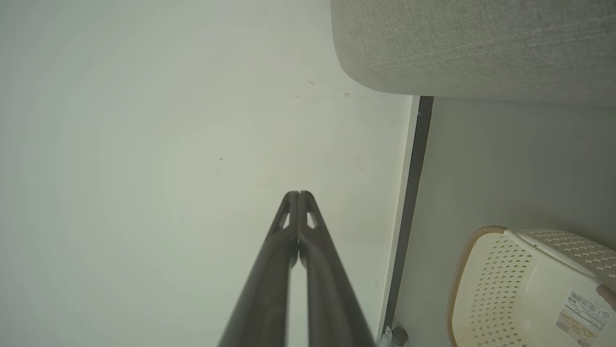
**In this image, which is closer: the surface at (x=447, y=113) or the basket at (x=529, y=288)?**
The basket at (x=529, y=288).

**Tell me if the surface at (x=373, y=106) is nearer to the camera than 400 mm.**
No.

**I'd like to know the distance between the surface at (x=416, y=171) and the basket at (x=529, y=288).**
Roughly 390 mm.

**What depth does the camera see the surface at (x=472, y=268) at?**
Roughly 414 mm.

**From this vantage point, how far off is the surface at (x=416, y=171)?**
Roughly 716 mm.

